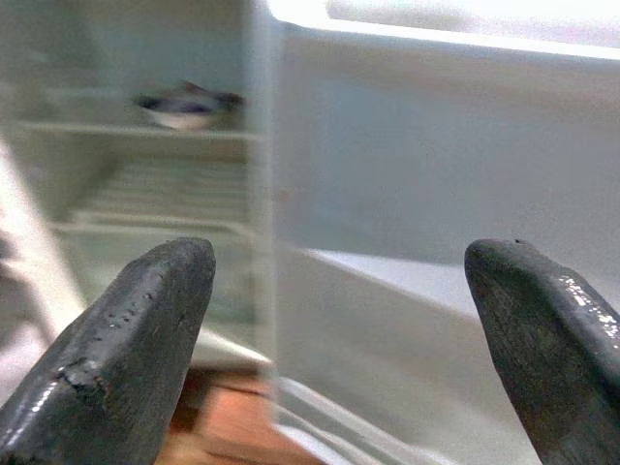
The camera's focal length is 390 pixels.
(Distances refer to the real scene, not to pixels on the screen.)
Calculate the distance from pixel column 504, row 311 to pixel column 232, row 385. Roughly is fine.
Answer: Somewhere around 80 centimetres.
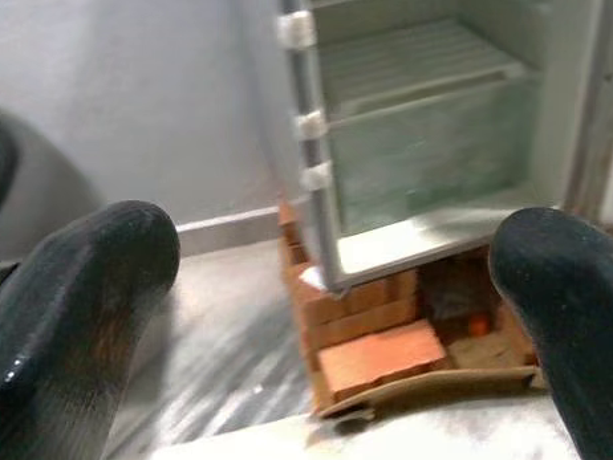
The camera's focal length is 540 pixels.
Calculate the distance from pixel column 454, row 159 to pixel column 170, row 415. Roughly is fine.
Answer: Somewhere around 68 centimetres.
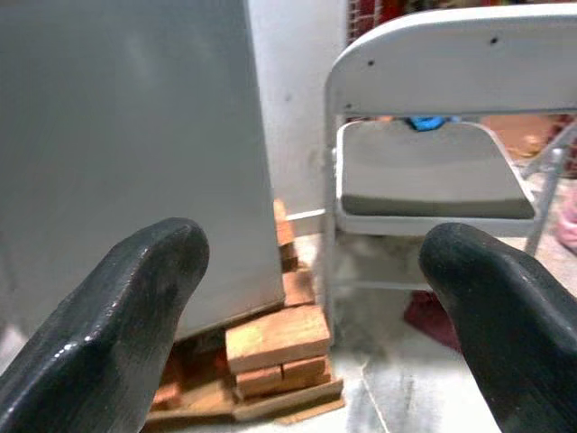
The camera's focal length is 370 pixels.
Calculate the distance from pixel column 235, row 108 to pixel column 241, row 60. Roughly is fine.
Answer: Somewhere around 6 centimetres.
